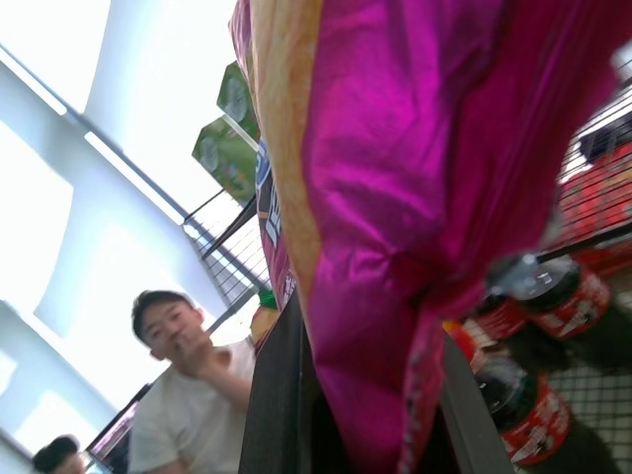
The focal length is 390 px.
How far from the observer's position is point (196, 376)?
37.28 inches

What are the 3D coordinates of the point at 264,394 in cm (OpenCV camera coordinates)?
(-0.8, 2.6, 6.4)

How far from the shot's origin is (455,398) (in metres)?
0.07

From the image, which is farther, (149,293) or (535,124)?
(149,293)

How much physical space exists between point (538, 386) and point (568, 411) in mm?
46

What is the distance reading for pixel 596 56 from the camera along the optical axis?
0.04 metres

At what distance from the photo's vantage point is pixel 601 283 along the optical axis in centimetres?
33.9

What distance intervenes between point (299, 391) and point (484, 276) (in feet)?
0.11

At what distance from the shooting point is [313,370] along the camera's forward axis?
62 mm

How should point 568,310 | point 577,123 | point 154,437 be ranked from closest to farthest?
point 577,123, point 568,310, point 154,437

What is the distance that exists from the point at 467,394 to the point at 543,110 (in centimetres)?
4.8

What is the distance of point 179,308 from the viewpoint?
0.96 m

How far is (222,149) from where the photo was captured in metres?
0.49

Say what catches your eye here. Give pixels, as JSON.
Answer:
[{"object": "bag", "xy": [395, 197]}]

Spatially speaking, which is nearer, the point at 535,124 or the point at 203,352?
the point at 535,124

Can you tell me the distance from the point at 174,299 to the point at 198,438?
0.33m

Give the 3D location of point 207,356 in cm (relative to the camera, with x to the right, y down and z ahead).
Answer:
(-25.6, 29.9, 96.2)

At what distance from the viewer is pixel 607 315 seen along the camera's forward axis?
0.33 metres
